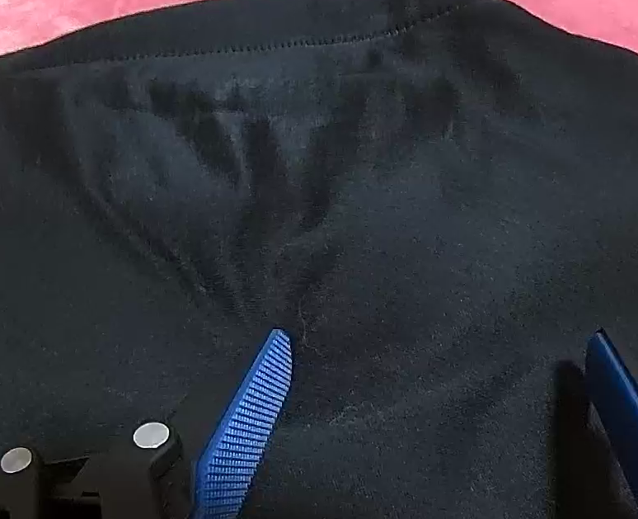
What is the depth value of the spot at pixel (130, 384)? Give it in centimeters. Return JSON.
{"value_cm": 11.3}
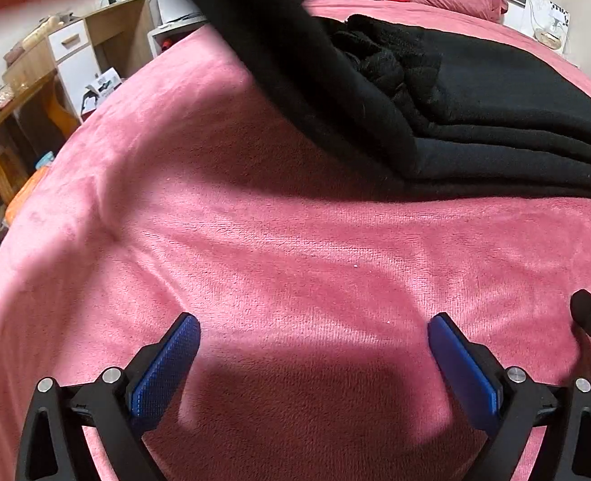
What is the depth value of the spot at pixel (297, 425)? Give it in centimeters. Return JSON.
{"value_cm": 7.9}
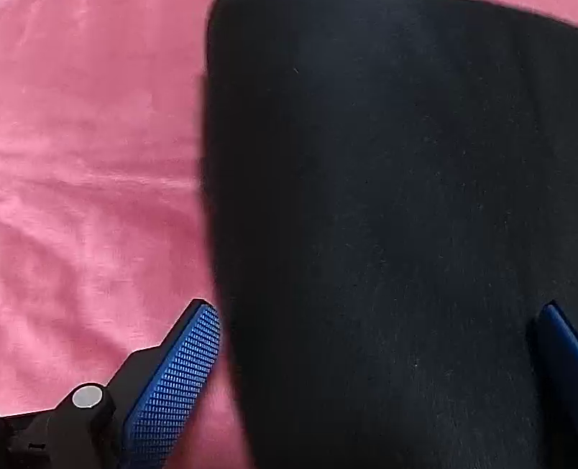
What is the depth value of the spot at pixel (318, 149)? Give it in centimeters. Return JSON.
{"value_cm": 12.4}
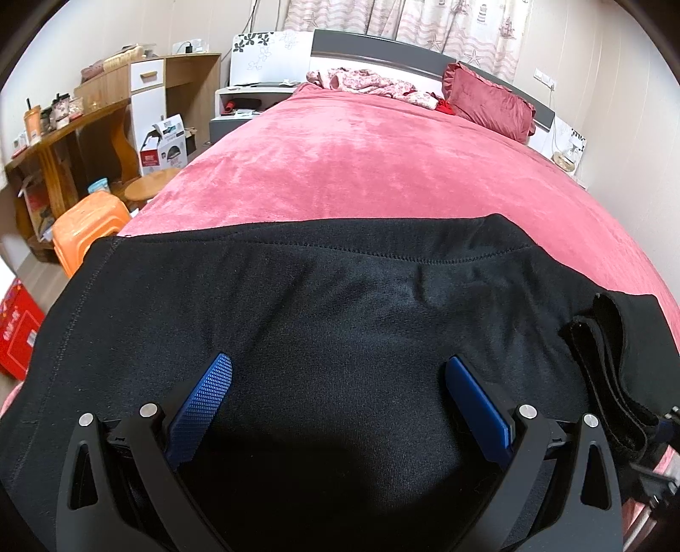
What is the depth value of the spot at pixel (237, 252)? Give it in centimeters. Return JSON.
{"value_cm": 14.1}
